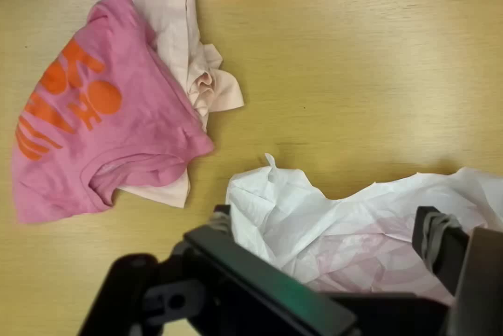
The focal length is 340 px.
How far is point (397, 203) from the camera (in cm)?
42.3
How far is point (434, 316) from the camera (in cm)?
8.8
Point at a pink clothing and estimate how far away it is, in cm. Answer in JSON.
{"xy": [146, 107], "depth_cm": 36.4}
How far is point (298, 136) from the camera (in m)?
0.43
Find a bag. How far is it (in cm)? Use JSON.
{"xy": [281, 210], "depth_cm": 44.0}
